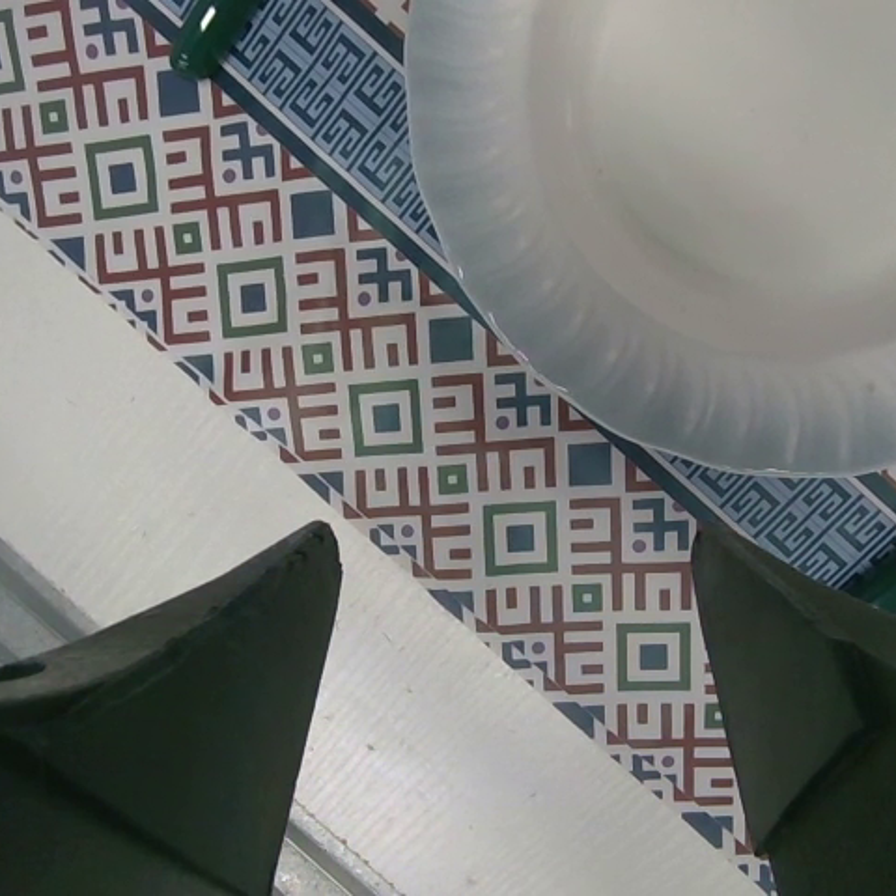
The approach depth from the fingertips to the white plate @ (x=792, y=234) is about 10.6 cm.
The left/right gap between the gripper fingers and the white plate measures 8.1 cm to the right.
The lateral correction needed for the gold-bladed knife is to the right.
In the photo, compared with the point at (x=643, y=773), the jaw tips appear higher.
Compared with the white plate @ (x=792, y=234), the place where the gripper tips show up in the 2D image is lower.
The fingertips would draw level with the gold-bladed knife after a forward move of 3.2 cm.
